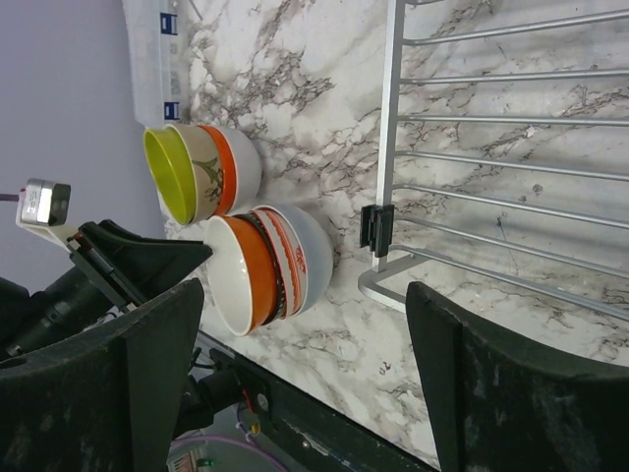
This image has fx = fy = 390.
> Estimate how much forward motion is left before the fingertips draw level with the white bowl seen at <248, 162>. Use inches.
11.0
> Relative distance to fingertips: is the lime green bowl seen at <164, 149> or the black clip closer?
black clip
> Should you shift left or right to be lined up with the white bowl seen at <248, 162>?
left
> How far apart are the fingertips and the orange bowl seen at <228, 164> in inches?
12.4
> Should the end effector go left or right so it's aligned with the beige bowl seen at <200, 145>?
left
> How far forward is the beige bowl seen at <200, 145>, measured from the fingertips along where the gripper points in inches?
10.4
